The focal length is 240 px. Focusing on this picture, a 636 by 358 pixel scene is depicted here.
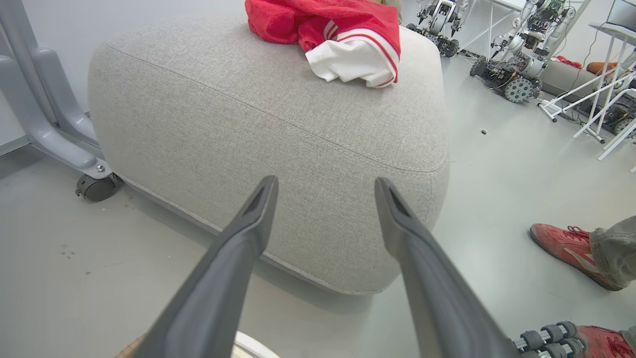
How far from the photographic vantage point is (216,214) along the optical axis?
36.0 cm

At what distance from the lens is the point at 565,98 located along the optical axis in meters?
1.932

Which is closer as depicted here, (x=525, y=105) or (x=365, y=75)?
(x=365, y=75)

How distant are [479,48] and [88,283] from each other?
3719mm

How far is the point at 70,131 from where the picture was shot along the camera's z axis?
505 millimetres

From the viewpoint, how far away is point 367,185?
0.265 meters

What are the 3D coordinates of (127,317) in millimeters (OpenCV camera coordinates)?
(-292, 224, 358)

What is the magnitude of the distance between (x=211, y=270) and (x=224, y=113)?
9.83 inches

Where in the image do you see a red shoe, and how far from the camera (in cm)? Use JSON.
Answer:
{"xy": [566, 248], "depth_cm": 65.1}

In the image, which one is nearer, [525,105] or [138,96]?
[138,96]

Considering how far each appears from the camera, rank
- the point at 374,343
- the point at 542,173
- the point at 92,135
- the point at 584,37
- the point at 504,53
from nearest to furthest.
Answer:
the point at 374,343
the point at 92,135
the point at 542,173
the point at 504,53
the point at 584,37

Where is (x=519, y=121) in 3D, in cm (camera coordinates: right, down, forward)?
(127.9, -32.2, 150.7)

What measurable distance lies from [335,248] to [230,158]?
0.555 feet

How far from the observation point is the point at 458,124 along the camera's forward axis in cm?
121.7

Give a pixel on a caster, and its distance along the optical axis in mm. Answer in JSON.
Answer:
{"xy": [95, 187], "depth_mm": 465}

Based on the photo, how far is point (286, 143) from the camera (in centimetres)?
27.1

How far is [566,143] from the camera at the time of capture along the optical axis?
4.680 feet

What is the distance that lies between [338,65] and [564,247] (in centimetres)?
83.0

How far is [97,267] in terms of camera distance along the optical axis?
0.395 m
